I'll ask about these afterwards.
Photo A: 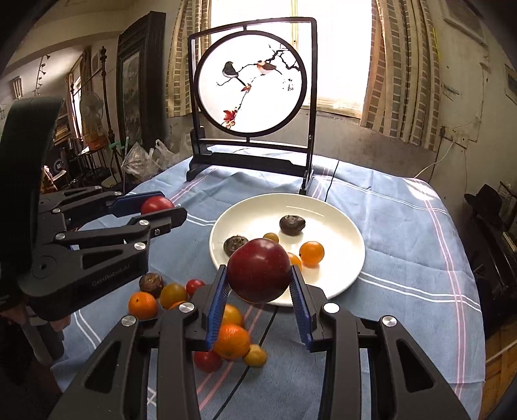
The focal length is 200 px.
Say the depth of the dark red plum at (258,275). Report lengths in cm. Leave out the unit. 10.4
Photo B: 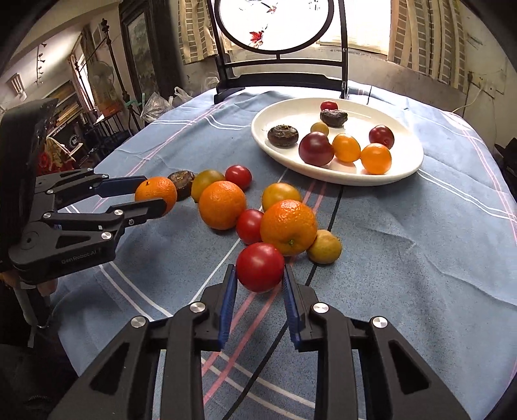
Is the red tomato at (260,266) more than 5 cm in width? Nope
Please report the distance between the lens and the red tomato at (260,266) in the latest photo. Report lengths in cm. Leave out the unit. 11.0
